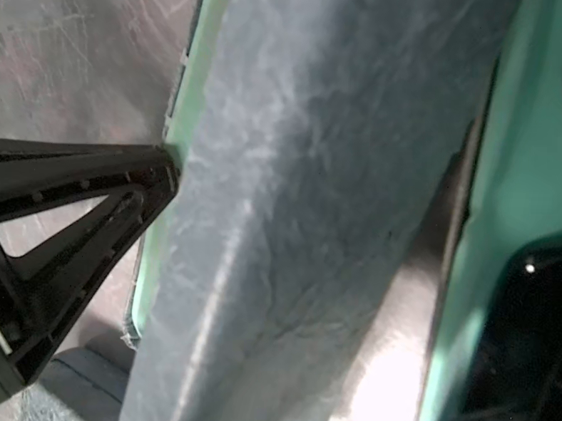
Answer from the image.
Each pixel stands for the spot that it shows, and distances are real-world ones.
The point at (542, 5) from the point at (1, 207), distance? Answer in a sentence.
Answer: Going straight from the point at (542, 5) to the point at (1, 207) covers 133 mm.
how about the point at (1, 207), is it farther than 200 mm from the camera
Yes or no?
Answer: No.
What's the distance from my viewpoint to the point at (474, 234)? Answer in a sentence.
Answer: The range from the camera to the point at (474, 234) is 124 mm.
